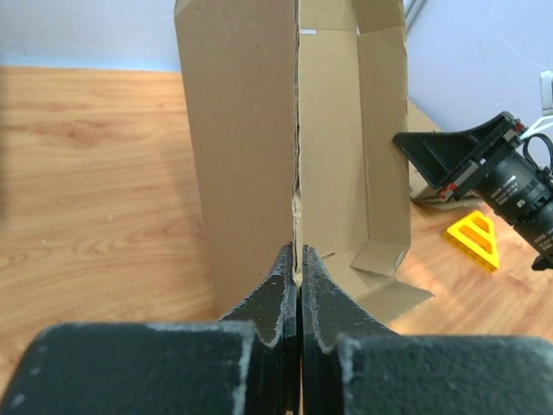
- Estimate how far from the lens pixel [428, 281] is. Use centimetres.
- 49.9 centimetres
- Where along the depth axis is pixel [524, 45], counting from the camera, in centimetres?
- 67.6 centimetres
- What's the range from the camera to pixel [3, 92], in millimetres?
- 486 millimetres
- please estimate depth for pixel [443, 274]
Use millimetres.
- 519 millimetres
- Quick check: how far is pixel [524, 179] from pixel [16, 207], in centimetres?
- 49.1 centimetres
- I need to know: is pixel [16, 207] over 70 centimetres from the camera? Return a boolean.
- false
